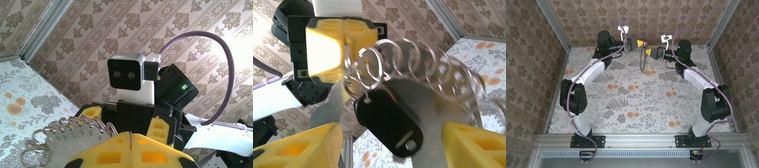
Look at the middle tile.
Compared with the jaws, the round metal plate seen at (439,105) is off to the right.
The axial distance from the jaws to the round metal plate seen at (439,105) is 12mm.
